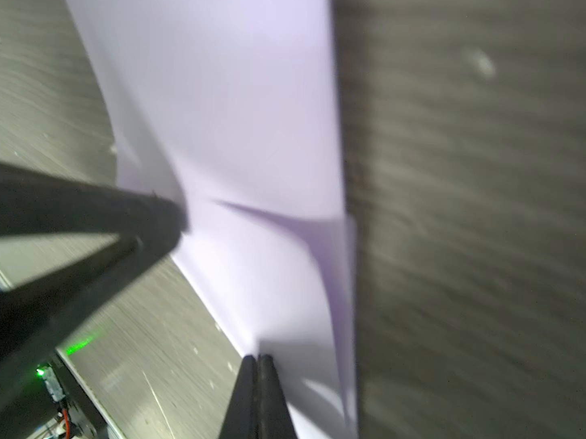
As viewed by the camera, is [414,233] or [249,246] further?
[249,246]

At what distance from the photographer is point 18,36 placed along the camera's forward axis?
11.7cm

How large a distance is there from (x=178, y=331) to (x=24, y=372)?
6.1cm

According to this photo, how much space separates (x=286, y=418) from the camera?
0.066m

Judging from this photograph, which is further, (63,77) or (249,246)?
(63,77)

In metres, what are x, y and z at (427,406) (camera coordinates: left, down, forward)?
(-0.031, 0.042, 0.070)

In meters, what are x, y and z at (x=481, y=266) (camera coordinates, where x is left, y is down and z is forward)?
(-0.034, 0.008, 0.055)

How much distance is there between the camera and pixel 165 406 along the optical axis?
15.9 cm

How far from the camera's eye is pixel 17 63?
0.126 meters

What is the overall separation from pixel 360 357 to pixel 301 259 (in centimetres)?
2.9

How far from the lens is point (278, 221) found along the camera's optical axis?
0.239ft

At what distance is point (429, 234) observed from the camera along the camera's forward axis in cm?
5.7

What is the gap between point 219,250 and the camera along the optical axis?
0.089m

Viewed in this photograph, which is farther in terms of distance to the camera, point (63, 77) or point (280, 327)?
point (63, 77)

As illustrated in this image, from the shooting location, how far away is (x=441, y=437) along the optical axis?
0.070 metres

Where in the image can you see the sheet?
(248, 136)

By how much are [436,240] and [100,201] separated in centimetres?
8.2

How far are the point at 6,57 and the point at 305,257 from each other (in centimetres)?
19.4
